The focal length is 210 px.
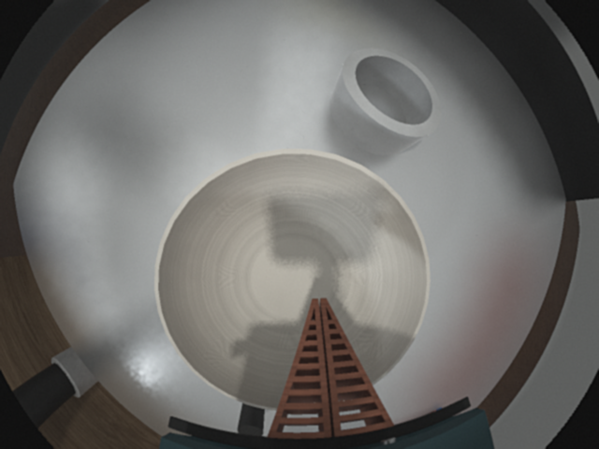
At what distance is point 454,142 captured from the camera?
0.190 metres

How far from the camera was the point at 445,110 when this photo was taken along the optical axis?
191mm

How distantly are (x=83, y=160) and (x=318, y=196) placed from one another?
0.298m

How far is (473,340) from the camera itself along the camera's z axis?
19.1cm

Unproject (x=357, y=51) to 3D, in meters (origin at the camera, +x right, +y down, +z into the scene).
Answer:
(0.051, -0.151, 0.132)

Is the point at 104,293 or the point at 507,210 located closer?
the point at 104,293

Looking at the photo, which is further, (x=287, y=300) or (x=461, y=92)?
(x=461, y=92)

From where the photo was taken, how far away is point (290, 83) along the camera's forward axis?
0.573 feet

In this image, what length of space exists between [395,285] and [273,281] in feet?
0.319

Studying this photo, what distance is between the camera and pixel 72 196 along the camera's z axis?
0.149 m

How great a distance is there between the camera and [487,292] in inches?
7.59

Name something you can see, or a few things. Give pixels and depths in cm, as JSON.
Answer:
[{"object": "cylinder", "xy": [251, 420], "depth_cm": 12.4}, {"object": "bowl", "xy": [284, 258], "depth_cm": 16.7}]

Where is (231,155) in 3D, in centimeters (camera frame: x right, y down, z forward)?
(-6.0, -6.1, 16.9)

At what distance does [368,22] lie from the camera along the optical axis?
0.186 metres

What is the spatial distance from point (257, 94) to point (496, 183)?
1.092ft

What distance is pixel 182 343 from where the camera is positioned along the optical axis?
0.341 feet

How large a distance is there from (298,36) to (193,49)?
0.429 feet
